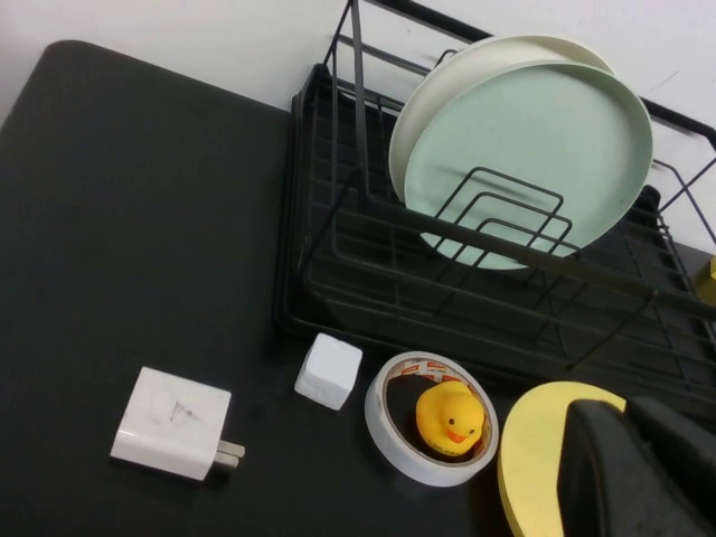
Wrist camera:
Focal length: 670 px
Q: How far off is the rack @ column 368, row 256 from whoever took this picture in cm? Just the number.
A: 54.4
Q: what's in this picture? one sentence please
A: a black dish rack holding a couple of plates sits on a dark surface, with a white plug adapter, a small white cube, a roll of tape with a rubber duck in it and a round yellow object in front.
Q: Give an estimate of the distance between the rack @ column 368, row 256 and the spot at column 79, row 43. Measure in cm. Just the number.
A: 33.2
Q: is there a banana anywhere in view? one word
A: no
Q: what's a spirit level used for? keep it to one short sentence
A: it checks whether a surface is perfectly horizontal or vertical.
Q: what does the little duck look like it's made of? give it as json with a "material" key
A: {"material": "rubber or soft plastic"}
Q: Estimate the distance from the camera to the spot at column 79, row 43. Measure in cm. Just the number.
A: 61.5
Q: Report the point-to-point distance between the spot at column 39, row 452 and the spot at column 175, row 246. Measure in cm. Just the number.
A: 18.2
